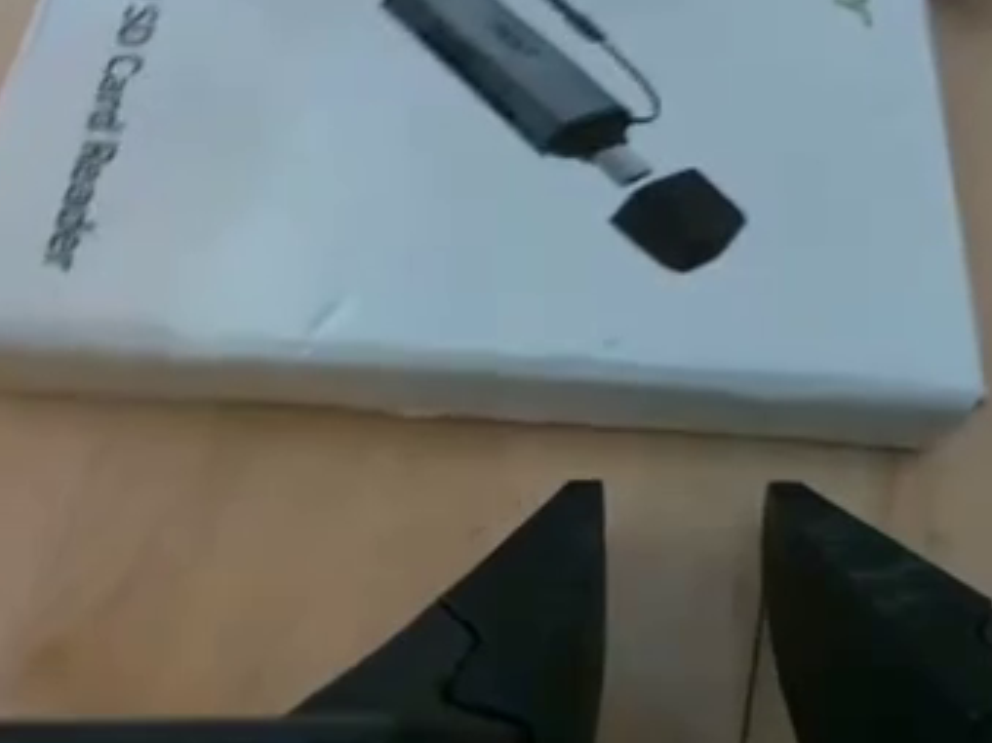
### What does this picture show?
A white box printed with a picture of a dark grey plug-in device lies on a light wooden surface, with two black gripper fingers in front of it.

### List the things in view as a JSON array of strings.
["white box", "wooden surface", "two black gripper fingers"]

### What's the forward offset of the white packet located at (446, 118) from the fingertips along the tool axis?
0.019 m from the fingertips.

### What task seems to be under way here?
The gripper seems to be reaching for a box, perhaps to pick it up or move it.

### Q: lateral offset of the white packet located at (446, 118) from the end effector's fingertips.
My estimate is 0.028 m to the left.

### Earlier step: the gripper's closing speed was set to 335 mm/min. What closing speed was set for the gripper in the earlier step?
The closing speed was set to 335 mm/min.

